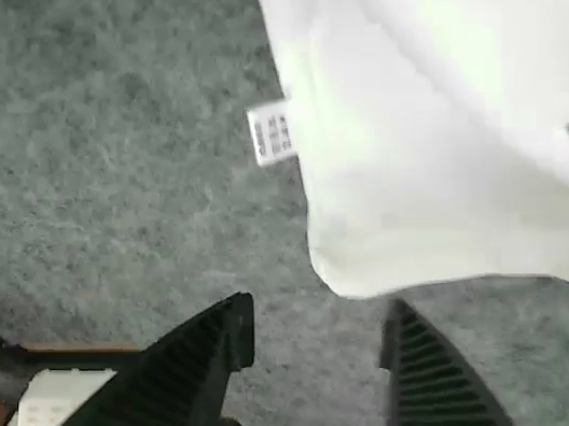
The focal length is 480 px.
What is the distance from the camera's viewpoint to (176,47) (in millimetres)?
128

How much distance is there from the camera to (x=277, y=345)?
7.43 inches

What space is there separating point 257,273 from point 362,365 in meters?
0.059

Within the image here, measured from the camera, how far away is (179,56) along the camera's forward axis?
0.129 metres

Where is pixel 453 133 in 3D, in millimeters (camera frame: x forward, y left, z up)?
(132, -46, 21)

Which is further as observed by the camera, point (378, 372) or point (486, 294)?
point (378, 372)

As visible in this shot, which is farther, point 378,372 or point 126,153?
point 378,372

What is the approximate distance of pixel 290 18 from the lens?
0.121 m

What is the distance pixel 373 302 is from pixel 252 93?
0.276 feet

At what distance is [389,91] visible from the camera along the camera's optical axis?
12.8 cm

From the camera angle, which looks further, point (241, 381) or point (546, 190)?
point (241, 381)

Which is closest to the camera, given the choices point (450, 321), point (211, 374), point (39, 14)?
point (211, 374)

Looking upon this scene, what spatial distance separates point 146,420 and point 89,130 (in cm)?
9.1

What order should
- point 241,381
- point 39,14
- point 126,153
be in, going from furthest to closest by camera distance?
point 241,381, point 126,153, point 39,14

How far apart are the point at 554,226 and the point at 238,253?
0.098 metres

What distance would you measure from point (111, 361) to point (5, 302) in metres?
0.048

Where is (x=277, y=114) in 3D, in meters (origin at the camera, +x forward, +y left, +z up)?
(0.135, 0.002, 0.027)

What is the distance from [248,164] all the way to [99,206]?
0.054 meters

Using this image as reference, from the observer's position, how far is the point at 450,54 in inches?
4.78

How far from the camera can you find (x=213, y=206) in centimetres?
15.5

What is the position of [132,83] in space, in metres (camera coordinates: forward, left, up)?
(0.135, 0.042, 0.035)

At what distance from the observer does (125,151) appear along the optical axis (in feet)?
0.484

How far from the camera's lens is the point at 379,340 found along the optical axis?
0.591 ft
